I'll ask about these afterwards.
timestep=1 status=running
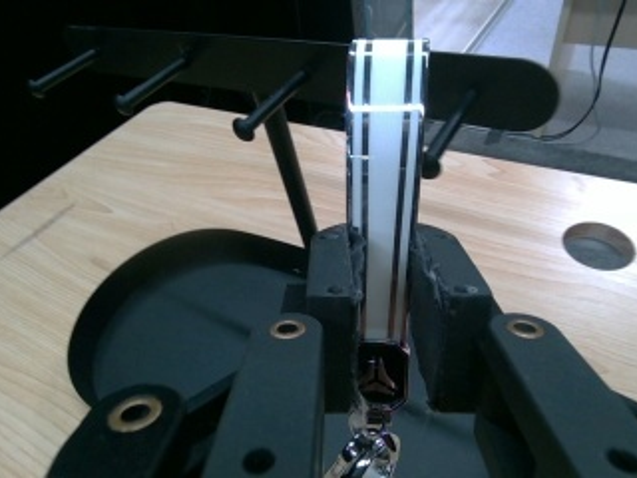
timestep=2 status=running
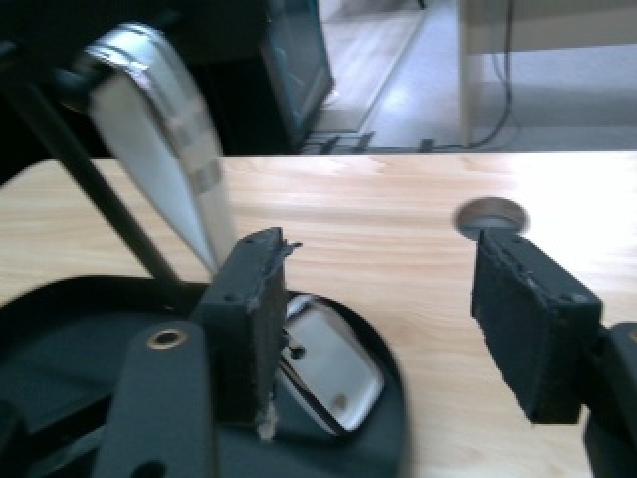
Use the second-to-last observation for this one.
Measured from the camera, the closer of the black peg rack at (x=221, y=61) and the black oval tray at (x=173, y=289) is the black peg rack.
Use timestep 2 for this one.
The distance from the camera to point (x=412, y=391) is 21.8 cm.
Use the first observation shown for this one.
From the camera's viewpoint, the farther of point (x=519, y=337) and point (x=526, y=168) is point (x=526, y=168).
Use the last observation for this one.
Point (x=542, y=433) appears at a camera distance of 18.8 cm.
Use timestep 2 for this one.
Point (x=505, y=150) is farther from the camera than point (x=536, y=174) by 108.5 cm.
